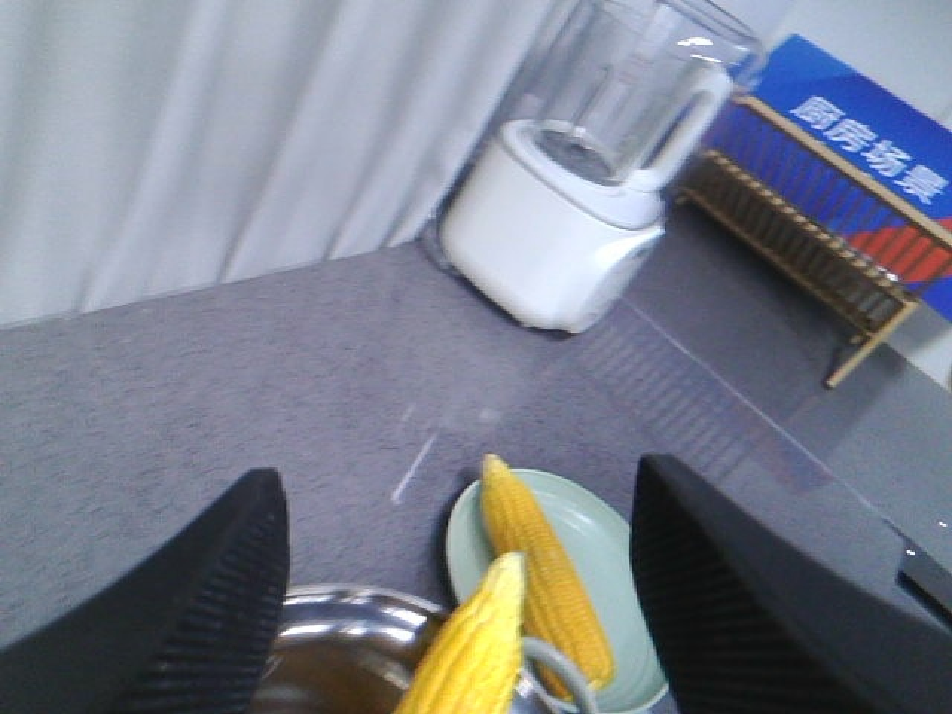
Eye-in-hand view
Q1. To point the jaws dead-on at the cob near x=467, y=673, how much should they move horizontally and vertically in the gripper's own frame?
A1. Right: 0.005 m, then down: 0.176 m

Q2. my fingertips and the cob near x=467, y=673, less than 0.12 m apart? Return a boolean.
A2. False

